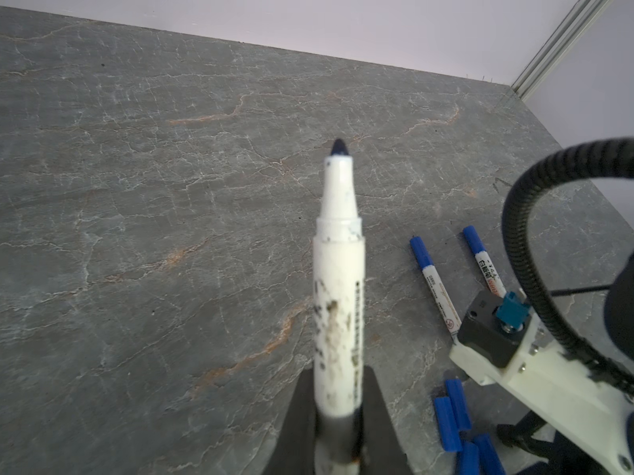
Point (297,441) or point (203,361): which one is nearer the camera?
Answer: Point (297,441).
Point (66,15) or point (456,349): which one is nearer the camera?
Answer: Point (456,349).
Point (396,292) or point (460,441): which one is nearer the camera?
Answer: Point (460,441).
